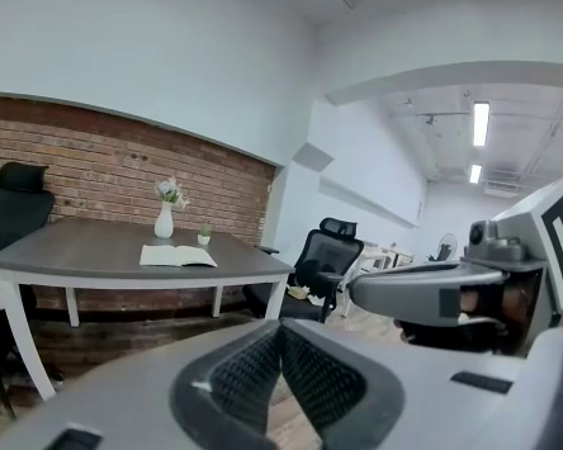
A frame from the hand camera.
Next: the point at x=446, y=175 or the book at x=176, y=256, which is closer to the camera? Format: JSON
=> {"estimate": "book at x=176, y=256"}
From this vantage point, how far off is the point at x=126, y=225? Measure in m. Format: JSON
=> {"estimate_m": 1.03}
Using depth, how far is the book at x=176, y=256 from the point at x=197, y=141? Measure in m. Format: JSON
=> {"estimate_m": 0.98}
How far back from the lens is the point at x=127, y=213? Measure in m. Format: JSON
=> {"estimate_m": 1.09}
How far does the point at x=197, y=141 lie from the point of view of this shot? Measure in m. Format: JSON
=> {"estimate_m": 1.31}
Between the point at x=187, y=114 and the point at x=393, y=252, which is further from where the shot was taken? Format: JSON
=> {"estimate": "point at x=393, y=252"}
